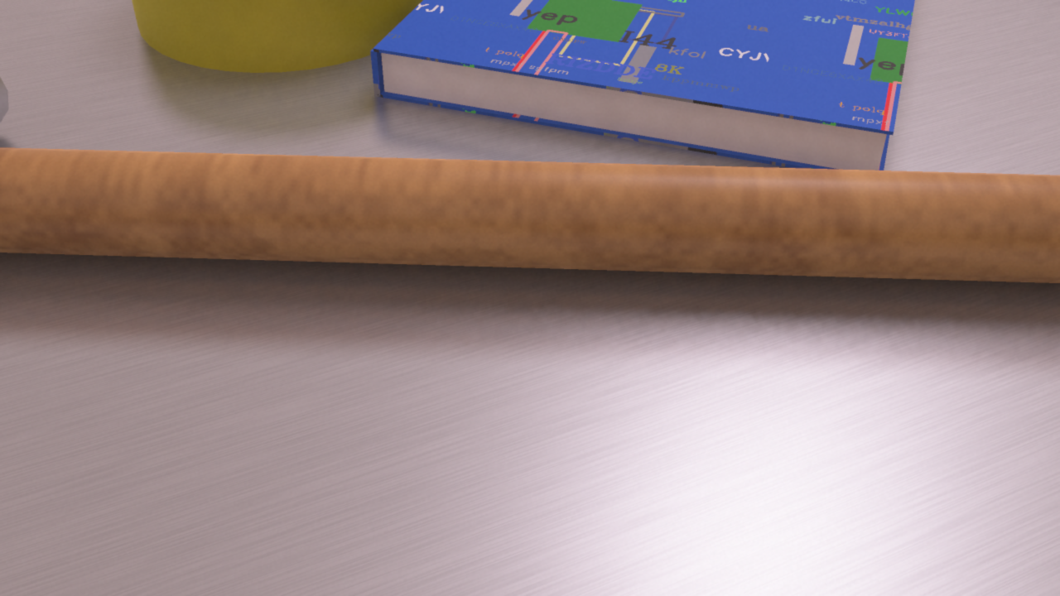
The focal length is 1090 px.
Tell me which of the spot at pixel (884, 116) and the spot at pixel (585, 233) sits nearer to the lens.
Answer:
The spot at pixel (585, 233)
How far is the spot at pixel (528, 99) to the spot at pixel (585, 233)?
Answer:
~0.084 meters
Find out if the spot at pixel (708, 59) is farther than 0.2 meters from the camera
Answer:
Yes
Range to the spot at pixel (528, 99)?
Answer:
~0.315 meters
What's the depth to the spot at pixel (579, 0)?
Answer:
~0.348 meters
